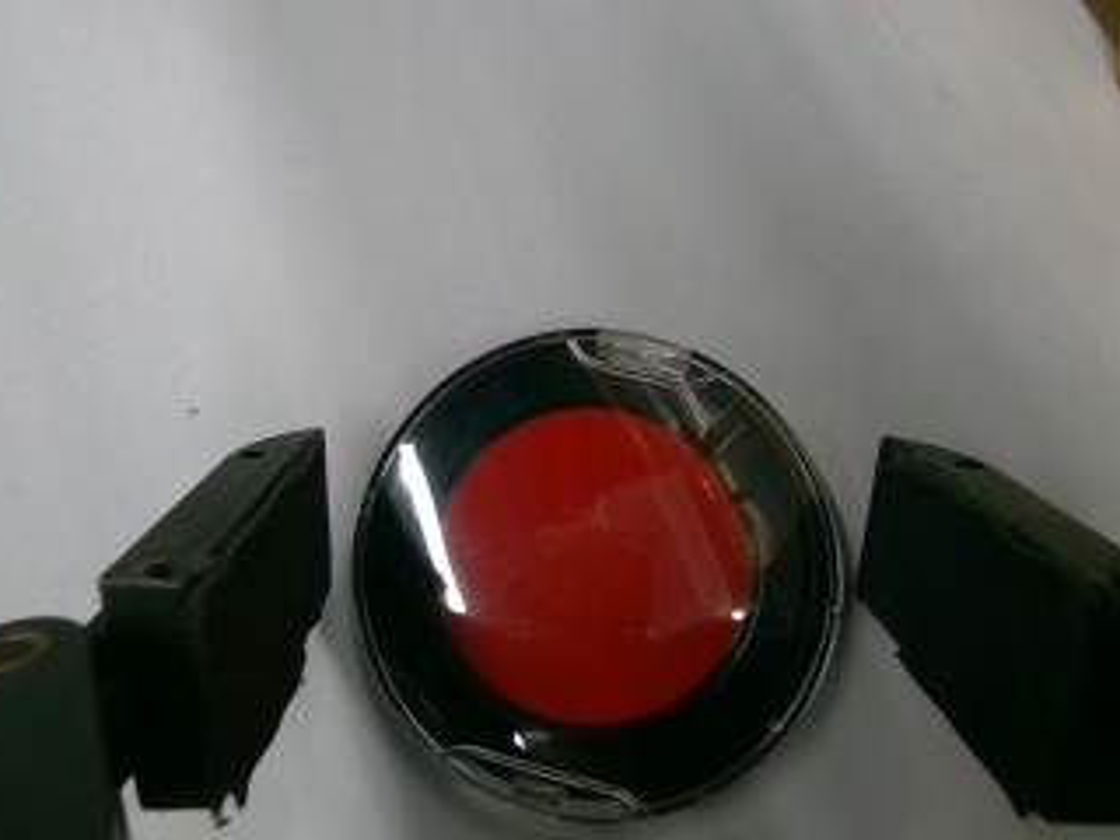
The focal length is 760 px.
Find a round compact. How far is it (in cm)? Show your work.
Pixel: (596, 575)
Edges: (423, 402), (769, 748)
Span in pixels = √((769 − 423)² + (748 − 402)²) = 489 px
Real span ≈ 6.2 cm
Distance from the camera = focal length × real span / span in pixels = 760 × 6.2 / 489 = 9.6 cm
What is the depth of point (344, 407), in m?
0.113
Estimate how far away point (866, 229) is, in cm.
11.5
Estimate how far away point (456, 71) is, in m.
0.125
